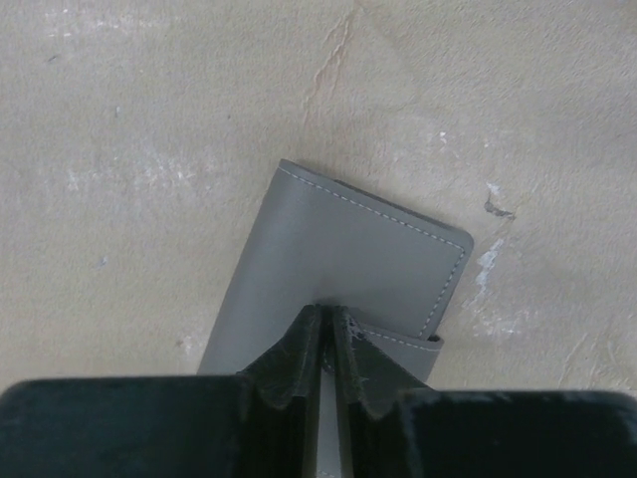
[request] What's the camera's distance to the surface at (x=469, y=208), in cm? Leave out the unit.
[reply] 16
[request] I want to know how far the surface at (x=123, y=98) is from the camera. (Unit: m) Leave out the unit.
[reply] 0.16
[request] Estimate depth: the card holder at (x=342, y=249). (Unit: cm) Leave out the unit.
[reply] 16
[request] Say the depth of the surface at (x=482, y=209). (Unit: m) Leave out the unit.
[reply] 0.16
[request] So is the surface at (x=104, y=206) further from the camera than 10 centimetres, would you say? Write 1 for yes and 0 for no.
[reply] 1
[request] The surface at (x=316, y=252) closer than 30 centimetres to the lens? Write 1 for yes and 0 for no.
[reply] 1
